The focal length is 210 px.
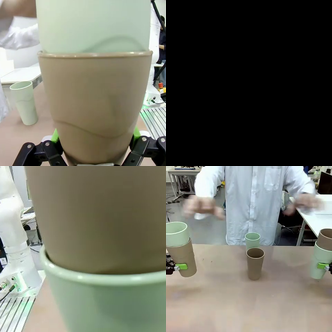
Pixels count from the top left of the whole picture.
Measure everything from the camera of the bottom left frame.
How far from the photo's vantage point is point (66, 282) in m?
0.065

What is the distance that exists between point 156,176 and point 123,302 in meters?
0.036

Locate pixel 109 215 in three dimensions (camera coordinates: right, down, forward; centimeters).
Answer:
(0.6, -0.8, 5.2)

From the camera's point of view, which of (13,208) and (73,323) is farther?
(13,208)

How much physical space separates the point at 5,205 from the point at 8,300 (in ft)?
1.254

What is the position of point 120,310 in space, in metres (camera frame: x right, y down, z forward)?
(0.011, 0.019, 0.061)

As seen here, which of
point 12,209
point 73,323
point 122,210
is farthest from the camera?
point 12,209

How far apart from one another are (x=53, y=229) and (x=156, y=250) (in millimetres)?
31

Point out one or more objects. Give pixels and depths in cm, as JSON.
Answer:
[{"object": "mint cup", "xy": [135, 313], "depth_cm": 6.0}]

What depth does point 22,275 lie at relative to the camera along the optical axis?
2.820 ft

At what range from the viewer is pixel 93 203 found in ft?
0.170

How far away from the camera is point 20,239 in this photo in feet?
2.707

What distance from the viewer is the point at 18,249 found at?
83.1cm

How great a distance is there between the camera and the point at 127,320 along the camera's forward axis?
2.45 inches

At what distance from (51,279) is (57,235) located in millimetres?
17

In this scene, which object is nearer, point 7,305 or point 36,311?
point 36,311

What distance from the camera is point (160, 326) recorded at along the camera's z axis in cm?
6.3

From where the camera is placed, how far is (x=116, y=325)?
0.064 meters
